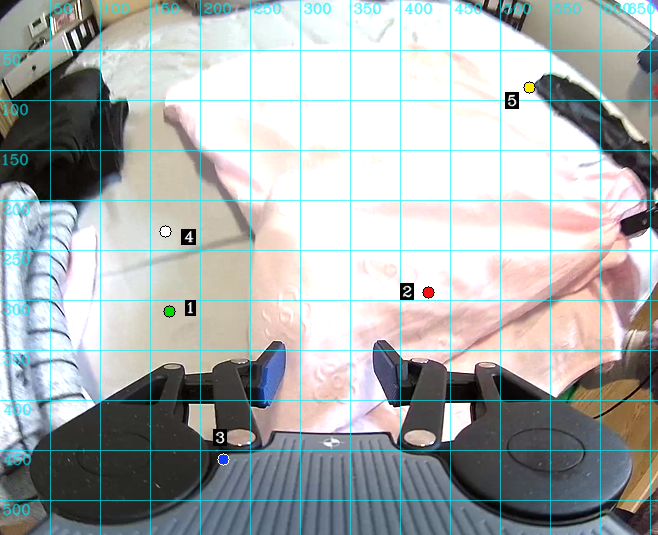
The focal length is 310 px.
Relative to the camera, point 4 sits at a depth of 26.3 centimetres.
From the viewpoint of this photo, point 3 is 5.4 centimetres away.
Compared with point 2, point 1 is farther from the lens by 4.6 centimetres.
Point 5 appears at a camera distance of 45.6 centimetres.
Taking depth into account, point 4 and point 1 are 8.4 centimetres apart.
